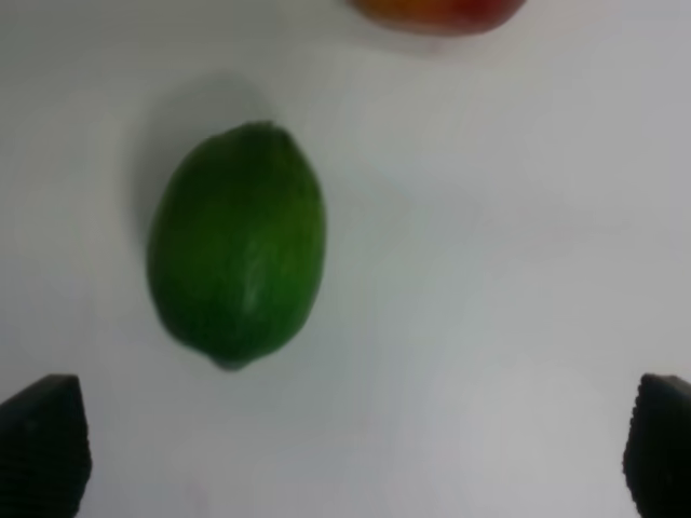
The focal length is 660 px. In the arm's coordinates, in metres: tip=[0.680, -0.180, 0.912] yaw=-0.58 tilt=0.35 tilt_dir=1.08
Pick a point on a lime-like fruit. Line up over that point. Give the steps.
Lime-like fruit: at (239, 244)
Going straight down, the gripper lands at: (353, 316)
Error right in the image ≈ -0.035 m
Error up in the image ≈ 0.030 m
Image right, in the arm's axes = (cos(yaw), sin(yaw)) = (cos(-0.58), sin(-0.58)) = (0.836, -0.548)
Image up, in the arm's axes = (-sin(yaw), cos(yaw)) = (0.548, 0.836)
Move = error right × image right + error up × image up = -0.035 × (0.836, -0.548) + 0.030 × (0.548, 0.836) = (-0.013, 0.044) m
Target = tip + move = (0.680, -0.180) + (-0.013, 0.044) = (0.667, -0.136) m
Length of the move = √((-0.013)² + 0.044²) = 0.046 m
Lined up to begin with (within 0.02 m)? 0.046 ≥ 0.02, so no
